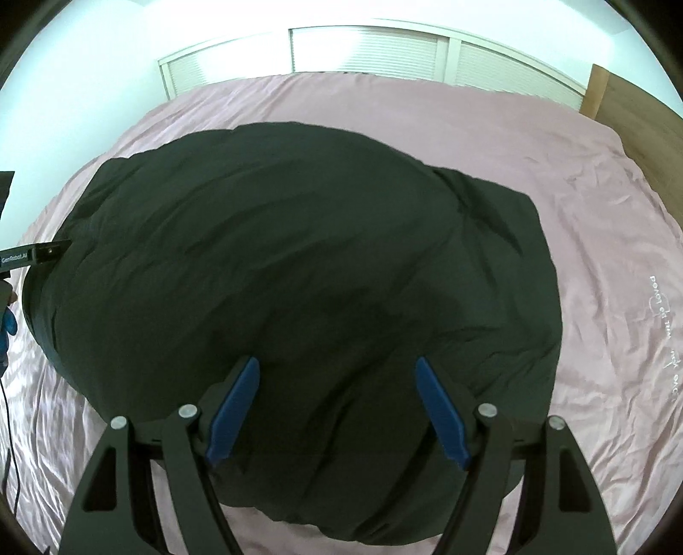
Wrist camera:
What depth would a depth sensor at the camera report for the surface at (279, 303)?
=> ~13.5 centimetres
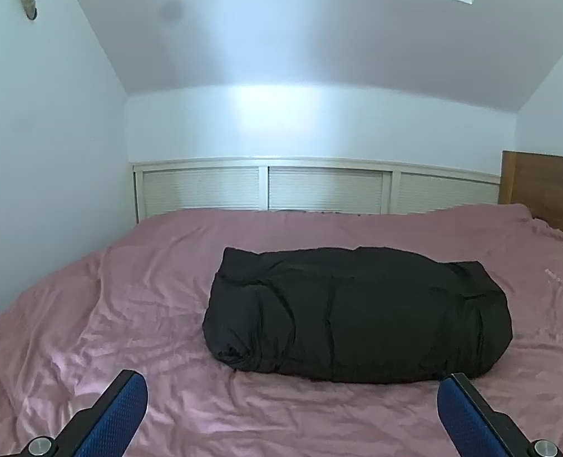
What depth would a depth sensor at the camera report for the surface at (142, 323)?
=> ~63.7 centimetres
